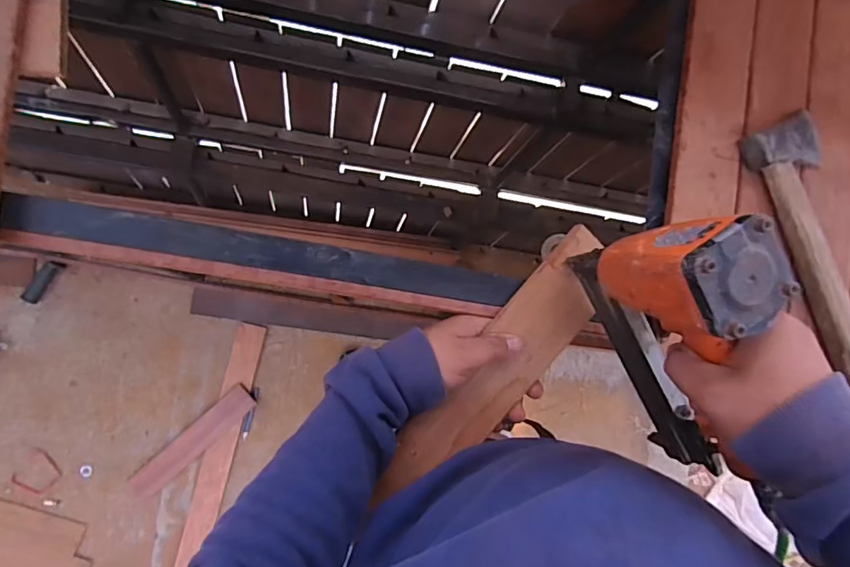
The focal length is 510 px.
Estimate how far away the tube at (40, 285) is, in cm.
116.7
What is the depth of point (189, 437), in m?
1.19
